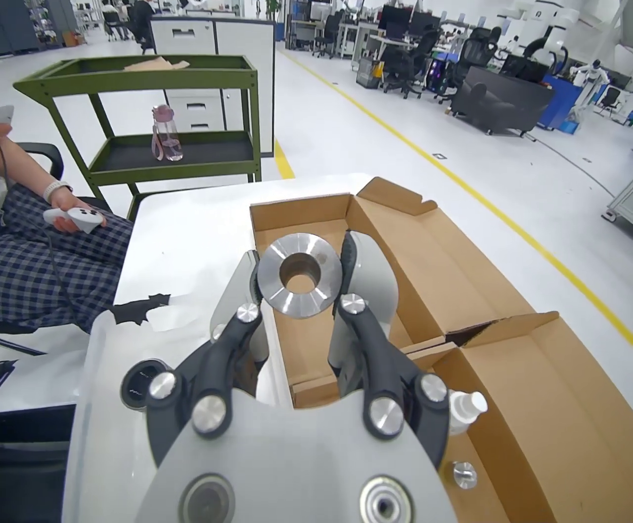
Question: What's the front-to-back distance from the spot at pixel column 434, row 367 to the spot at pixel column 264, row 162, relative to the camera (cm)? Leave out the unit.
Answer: 161.0

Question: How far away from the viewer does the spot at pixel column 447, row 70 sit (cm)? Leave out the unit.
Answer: 358.3

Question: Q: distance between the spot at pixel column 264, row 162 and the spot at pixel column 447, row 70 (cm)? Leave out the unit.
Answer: 384.4

